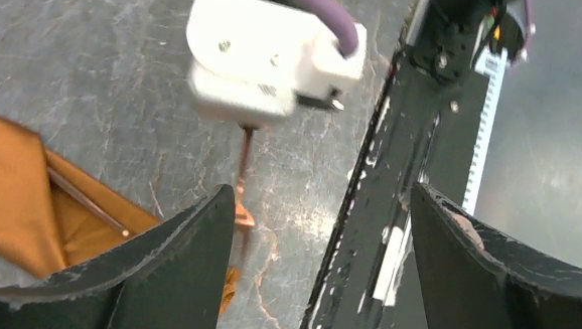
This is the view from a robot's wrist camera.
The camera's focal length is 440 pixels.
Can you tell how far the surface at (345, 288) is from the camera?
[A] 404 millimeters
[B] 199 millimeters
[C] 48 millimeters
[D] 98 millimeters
[A]
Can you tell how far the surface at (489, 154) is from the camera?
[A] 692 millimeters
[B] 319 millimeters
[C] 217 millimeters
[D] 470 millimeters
[D]
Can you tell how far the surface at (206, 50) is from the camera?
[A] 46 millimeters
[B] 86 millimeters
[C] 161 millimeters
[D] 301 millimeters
[C]
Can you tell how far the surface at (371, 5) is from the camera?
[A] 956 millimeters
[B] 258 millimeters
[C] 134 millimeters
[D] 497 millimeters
[D]
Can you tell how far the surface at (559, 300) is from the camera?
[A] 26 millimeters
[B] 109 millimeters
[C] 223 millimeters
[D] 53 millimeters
[D]
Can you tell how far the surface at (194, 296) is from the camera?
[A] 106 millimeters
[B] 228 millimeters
[A]
